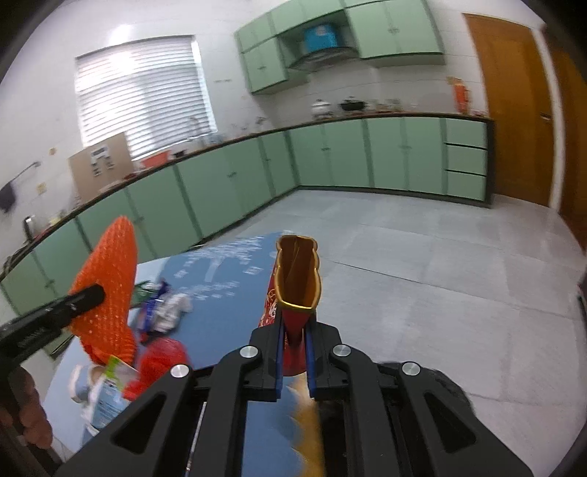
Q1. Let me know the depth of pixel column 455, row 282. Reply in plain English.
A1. 89 centimeters, roughly.

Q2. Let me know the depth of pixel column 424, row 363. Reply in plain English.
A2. 62 centimeters, roughly.

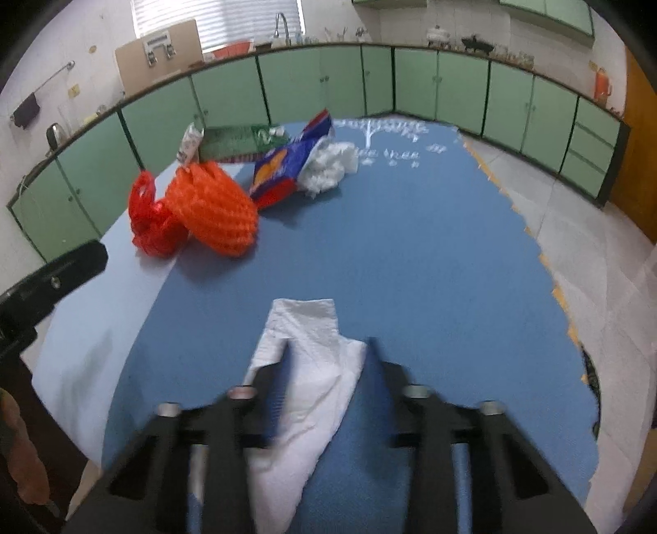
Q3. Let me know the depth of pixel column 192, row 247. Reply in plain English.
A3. 21 centimeters, roughly.

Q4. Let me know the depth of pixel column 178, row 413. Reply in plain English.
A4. 6 centimeters, roughly.

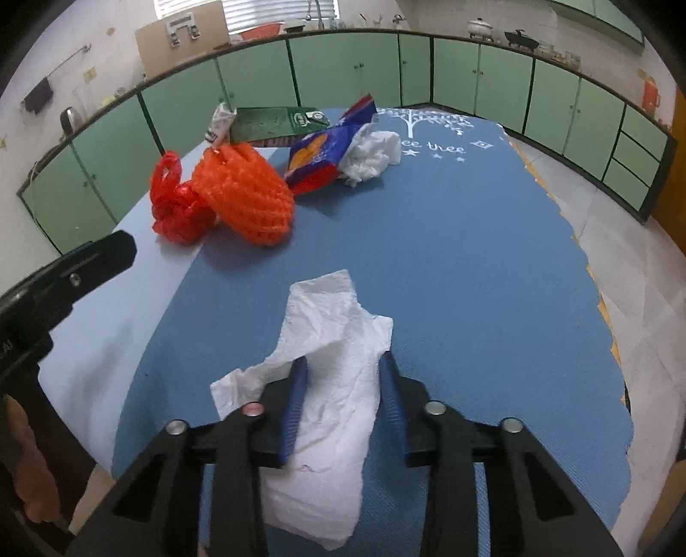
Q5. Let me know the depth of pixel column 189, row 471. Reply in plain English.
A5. 5 centimeters, roughly.

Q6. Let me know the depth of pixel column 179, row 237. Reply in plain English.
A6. 19 centimeters, roughly.

